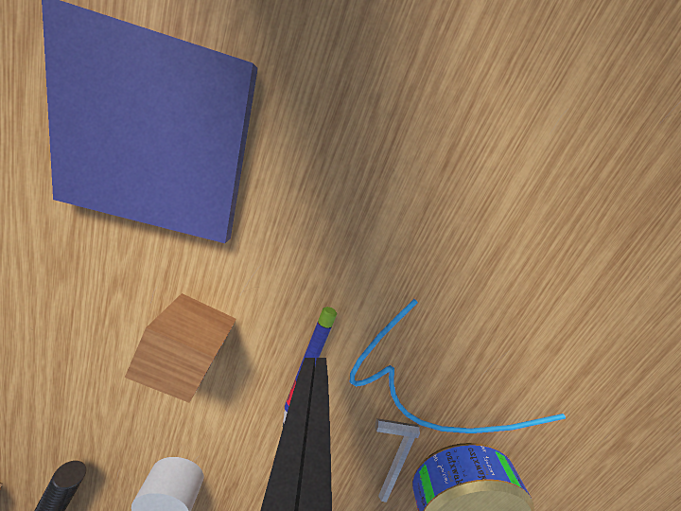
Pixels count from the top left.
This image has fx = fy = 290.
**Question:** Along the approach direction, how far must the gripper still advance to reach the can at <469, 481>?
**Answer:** roughly 1.9 cm

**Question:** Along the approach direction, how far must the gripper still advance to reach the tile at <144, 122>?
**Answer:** roughly 3.8 cm

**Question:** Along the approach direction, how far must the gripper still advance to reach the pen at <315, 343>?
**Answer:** roughly 3.9 cm

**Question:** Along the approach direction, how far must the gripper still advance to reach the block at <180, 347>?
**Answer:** roughly 1.1 cm

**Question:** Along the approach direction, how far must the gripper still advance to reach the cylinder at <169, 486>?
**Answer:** roughly 2.8 cm

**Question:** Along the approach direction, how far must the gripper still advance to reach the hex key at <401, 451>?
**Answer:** roughly 4.3 cm

